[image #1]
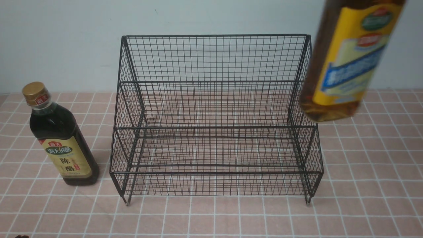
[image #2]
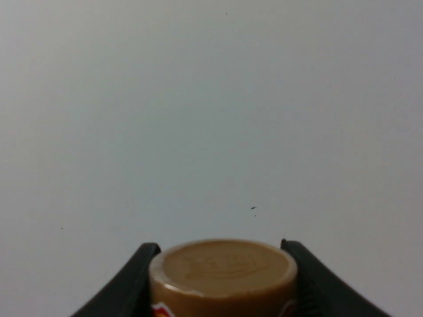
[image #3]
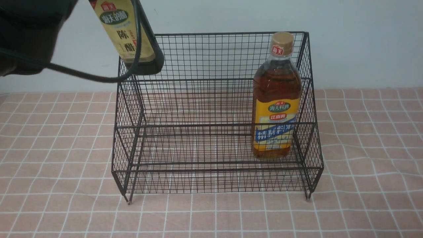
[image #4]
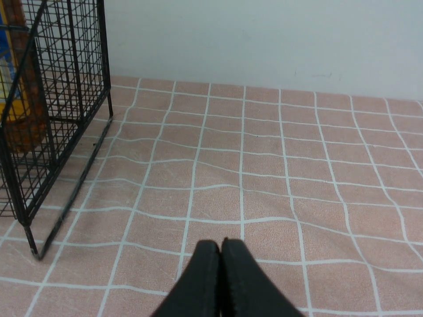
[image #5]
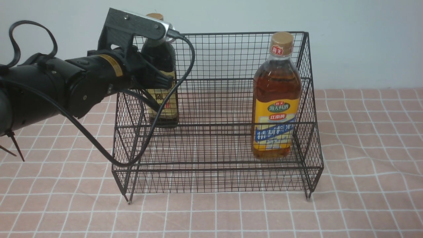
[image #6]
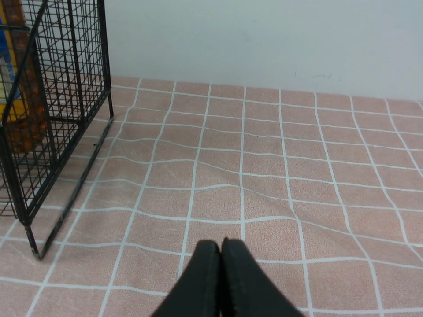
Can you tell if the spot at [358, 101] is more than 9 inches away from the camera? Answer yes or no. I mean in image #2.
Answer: yes
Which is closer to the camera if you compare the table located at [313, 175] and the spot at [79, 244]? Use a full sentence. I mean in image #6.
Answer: Comparing how far the table located at [313, 175] and the spot at [79, 244] are from the camera, the nearer is the spot at [79, 244].
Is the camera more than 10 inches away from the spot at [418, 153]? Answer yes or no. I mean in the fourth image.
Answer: yes
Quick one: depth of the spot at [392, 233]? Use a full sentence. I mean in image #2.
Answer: Relative to the camera, the spot at [392, 233] sits at a depth of 14.3 inches.
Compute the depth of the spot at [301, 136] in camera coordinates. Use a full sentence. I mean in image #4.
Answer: From where the picture was taken, the spot at [301, 136] is about 19.2 inches away.
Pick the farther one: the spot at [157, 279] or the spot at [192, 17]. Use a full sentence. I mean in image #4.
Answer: Of the spot at [157, 279] and the spot at [192, 17], the more distant from the viewpoint is the spot at [192, 17].
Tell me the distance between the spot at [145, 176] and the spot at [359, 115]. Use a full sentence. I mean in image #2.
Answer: The 3D distance between the spot at [145, 176] and the spot at [359, 115] comes to 9.2 inches.
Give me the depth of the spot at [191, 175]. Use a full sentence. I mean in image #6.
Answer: The depth of the spot at [191, 175] is 16.0 inches.
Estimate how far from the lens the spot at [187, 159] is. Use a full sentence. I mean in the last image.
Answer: Looking through the camera, the spot at [187, 159] is about 17.0 inches away.
